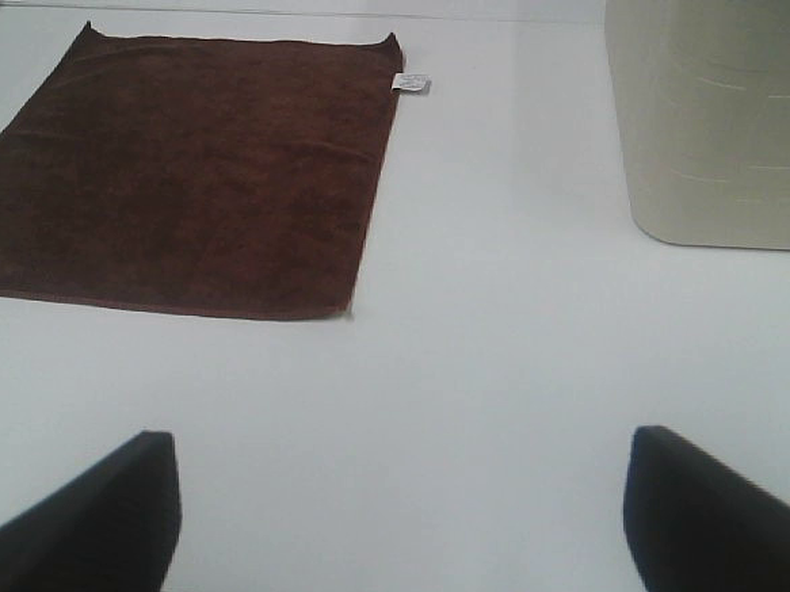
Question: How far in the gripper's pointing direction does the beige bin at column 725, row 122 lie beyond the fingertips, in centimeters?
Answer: about 29.1 centimeters

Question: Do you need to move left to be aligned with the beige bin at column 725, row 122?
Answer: no

